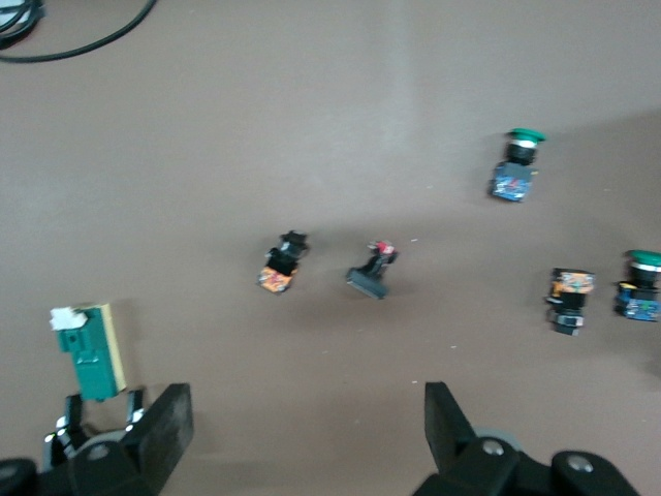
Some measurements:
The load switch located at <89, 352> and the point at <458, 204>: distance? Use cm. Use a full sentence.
As the crow flies, the load switch located at <89, 352> to the point at <458, 204> is 49.5 centimetres.
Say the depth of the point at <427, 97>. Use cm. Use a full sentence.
The image puts the point at <427, 97> at a depth of 46.0 centimetres.
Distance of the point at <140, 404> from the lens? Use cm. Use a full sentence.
The point at <140, 404> has a depth from the camera of 54.3 centimetres.
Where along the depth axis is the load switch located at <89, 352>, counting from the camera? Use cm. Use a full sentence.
Along the camera's viewing axis, the load switch located at <89, 352> is 50.3 centimetres out.
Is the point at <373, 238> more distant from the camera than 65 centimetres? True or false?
False
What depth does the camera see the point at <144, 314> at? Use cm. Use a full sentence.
The point at <144, 314> appears at a camera distance of 52.5 centimetres.
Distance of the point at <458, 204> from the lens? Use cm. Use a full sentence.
The point at <458, 204> has a depth from the camera of 47.6 centimetres.
